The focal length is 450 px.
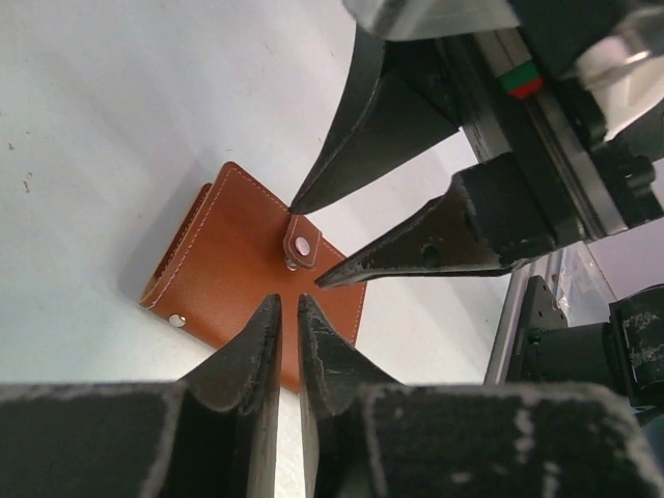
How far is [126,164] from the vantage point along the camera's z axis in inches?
7.46

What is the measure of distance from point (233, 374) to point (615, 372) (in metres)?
0.360

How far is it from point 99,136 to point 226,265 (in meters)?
0.078

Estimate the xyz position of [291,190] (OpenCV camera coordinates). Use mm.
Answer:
(-25, -34, 260)

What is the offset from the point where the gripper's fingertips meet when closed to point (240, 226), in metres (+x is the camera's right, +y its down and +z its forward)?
(-0.027, -0.028, 0.050)

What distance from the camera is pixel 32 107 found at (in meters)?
0.167

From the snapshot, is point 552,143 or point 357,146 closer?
point 552,143

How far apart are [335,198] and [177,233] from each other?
7.2cm

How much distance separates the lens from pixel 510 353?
1.282ft

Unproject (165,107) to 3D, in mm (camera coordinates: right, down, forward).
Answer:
(-83, -70, 214)

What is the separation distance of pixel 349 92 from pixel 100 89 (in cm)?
11.8

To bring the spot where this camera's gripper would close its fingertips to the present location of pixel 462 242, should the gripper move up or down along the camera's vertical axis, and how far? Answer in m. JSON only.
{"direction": "up", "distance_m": 0.020}

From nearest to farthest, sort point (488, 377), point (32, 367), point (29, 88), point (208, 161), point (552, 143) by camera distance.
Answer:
point (552, 143) < point (32, 367) < point (29, 88) < point (208, 161) < point (488, 377)

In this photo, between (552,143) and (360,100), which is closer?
(552,143)

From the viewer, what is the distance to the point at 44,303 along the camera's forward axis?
0.151 meters

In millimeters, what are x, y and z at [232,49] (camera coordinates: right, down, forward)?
(-59, -119, 260)

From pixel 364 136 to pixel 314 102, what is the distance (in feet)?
0.529

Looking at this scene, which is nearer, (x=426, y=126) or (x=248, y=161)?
(x=426, y=126)

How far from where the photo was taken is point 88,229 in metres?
0.170

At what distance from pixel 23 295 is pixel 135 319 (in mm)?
41

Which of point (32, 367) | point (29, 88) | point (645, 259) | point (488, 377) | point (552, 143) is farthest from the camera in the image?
point (645, 259)

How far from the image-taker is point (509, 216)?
0.327ft

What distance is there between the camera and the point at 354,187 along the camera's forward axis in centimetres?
19.6

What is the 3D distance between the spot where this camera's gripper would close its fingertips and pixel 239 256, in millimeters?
56

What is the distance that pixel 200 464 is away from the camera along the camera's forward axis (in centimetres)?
4.1

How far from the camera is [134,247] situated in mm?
181

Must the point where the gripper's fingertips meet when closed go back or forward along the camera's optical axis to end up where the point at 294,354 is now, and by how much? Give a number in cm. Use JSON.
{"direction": "forward", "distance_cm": 5.9}
